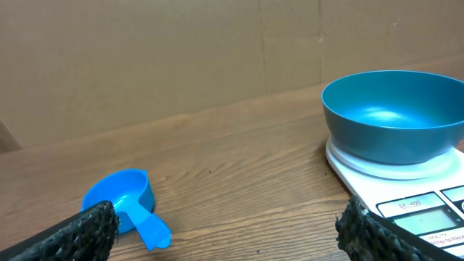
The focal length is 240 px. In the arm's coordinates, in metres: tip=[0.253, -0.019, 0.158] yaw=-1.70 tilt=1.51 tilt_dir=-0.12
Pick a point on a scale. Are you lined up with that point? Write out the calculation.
Scale: pixel (411, 193)
Spot straight below the gripper: below the picture
Error right in the picture ≈ 0.177 m
Error up in the picture ≈ 0.126 m
Picture right, in the arm's axes = (cos(yaw), sin(yaw)) = (cos(-1.70), sin(-1.70)) = (-0.129, -0.992)
Picture up, in the arm's axes = (-sin(yaw), cos(yaw)) = (0.992, -0.129)
Move = error right * picture right + error up * picture up = 0.177 * (-0.129, -0.992) + 0.126 * (0.992, -0.129) = (0.102, -0.192) m
New position = tip + move = (0.253, -0.019) + (0.102, -0.192) = (0.355, -0.211) m
Length of the move = sqrt(0.102^2 + (-0.192)^2) = 0.217 m
Lined up (within 0.02 m)? 0.217 >= 0.02, so no
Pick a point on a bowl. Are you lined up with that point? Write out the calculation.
Bowl: pixel (394, 109)
Spot straight below the gripper: below the picture
Error right in the picture ≈ 0.229 m
Error up in the picture ≈ 0.261 m
Picture right, in the arm's axes = (cos(yaw), sin(yaw)) = (cos(-1.70), sin(-1.70)) = (-0.129, -0.992)
Picture up, in the arm's axes = (-sin(yaw), cos(yaw)) = (0.992, -0.129)
Move = error right * picture right + error up * picture up = 0.229 * (-0.129, -0.992) + 0.261 * (0.992, -0.129) = (0.229, -0.261) m
New position = tip + move = (0.253, -0.019) + (0.229, -0.261) = (0.482, -0.280) m
Length of the move = sqrt(0.229^2 + (-0.261)^2) = 0.347 m
Lined up (within 0.02 m)? 0.347 >= 0.02, so no
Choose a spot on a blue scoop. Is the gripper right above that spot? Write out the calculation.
Blue scoop: pixel (125, 188)
Spot straight below the gripper: below the picture
Error right in the picture ≈ -0.189 m
Error up in the picture ≈ 0.198 m
Picture right, in the arm's axes = (cos(yaw), sin(yaw)) = (cos(-1.70), sin(-1.70)) = (-0.129, -0.992)
Picture up, in the arm's axes = (-sin(yaw), cos(yaw)) = (0.992, -0.129)
Move = error right * picture right + error up * picture up = -0.189 * (-0.129, -0.992) + 0.198 * (0.992, -0.129) = (0.221, 0.162) m
New position = tip + move = (0.253, -0.019) + (0.221, 0.162) = (0.474, 0.143) m
Length of the move = sqrt(0.221^2 + 0.162^2) = 0.274 m
Lined up (within 0.02 m)? 0.274 >= 0.02, so no
